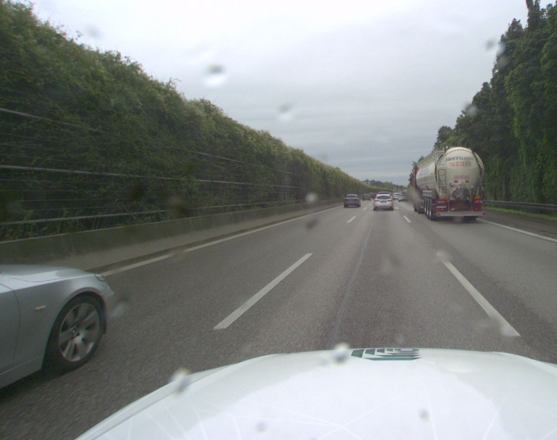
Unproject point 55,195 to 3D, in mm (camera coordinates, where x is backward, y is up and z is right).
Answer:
(-10101, 543, -4460)

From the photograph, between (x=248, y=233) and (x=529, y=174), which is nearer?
(x=248, y=233)

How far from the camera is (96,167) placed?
10.8 metres

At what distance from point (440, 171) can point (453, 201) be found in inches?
125

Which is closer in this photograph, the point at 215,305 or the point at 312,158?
the point at 215,305

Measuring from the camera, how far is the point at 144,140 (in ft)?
41.7

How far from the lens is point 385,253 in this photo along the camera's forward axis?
10.2m

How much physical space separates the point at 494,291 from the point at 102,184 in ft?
30.6

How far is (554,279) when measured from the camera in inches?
244

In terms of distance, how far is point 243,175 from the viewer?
20.8 meters

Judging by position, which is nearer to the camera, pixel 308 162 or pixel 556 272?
pixel 556 272

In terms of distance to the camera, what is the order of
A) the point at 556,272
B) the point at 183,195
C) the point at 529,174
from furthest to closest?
the point at 529,174 → the point at 183,195 → the point at 556,272

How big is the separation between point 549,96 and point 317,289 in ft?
63.0

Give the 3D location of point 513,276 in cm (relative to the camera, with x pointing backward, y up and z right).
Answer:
(-657, -101, 408)

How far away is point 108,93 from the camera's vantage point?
10844 mm

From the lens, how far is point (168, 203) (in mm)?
14096

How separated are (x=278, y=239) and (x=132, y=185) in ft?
15.3

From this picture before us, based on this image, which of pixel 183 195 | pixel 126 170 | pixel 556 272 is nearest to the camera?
pixel 556 272

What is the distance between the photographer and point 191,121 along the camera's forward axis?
14456 millimetres

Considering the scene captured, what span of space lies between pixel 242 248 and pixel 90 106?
194 inches

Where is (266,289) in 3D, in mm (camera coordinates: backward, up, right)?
(-6944, -1091, -130)

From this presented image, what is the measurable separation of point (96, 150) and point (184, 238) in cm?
372

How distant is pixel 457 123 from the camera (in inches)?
1470
